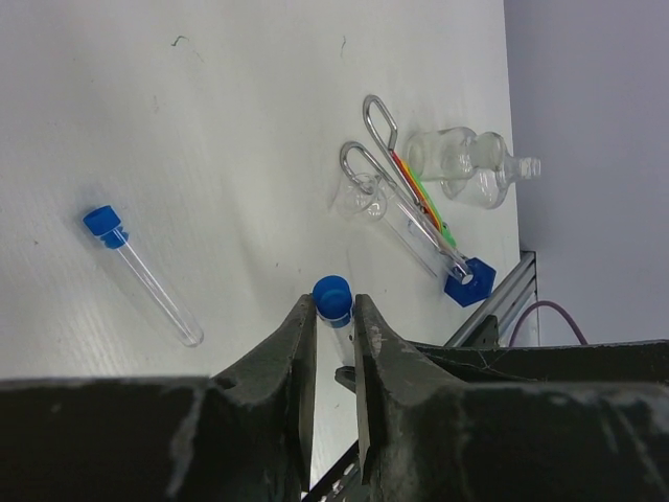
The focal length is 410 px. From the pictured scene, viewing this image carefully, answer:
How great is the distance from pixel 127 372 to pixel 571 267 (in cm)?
68.1

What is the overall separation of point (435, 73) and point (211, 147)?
0.280m

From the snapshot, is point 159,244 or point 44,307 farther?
point 159,244

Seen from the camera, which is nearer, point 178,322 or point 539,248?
point 178,322

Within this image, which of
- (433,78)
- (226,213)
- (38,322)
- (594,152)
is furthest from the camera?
(594,152)

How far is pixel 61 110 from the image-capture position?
0.556ft

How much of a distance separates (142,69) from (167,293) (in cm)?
11.0

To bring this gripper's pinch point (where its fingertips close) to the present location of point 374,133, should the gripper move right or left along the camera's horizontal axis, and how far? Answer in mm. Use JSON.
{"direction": "right", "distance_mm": 30}

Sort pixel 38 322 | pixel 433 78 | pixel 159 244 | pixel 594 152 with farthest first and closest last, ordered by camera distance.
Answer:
pixel 594 152 → pixel 433 78 → pixel 159 244 → pixel 38 322

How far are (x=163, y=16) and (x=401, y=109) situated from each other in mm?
220

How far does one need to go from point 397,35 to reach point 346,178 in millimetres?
149

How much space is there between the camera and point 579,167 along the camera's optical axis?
0.612 m

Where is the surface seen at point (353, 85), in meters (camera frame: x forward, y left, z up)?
(0.315, -0.010, 0.127)

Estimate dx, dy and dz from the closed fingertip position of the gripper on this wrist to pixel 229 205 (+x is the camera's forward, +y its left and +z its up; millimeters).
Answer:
(86, 62, 45)

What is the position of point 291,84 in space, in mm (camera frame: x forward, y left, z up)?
(266, 33, 109)

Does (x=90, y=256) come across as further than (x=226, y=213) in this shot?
No

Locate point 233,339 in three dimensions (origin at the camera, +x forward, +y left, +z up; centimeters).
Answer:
(24.1, 6.4, -5.3)

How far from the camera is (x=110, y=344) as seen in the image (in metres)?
0.189

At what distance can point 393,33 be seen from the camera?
0.352 metres

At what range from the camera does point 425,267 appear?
0.413 meters

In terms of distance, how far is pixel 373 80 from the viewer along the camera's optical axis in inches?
13.12

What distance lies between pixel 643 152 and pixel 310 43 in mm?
519

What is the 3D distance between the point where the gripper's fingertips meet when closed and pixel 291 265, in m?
0.128

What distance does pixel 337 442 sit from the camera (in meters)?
0.318

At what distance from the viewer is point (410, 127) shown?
38.0 centimetres

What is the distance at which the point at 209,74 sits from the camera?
22.1 centimetres

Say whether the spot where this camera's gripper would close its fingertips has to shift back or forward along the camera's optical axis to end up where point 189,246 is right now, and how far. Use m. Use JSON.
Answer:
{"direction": "forward", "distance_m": 0.068}
